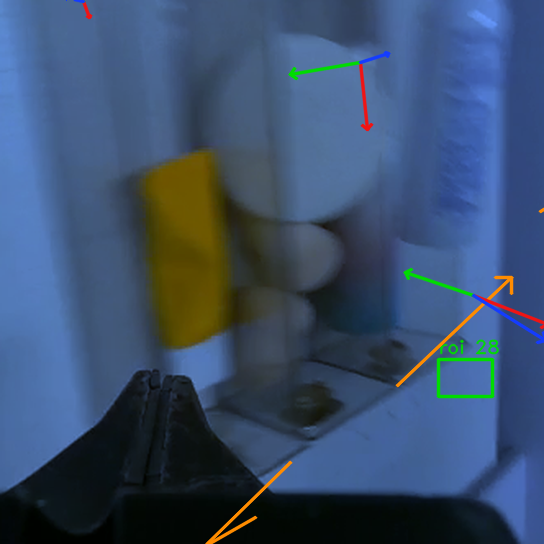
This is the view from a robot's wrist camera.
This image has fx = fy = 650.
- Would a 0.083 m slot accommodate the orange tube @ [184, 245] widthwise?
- Yep.
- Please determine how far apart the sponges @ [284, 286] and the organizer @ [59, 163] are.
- Going straight from the sponges @ [284, 286] to the organizer @ [59, 163] covers 0.13 m.
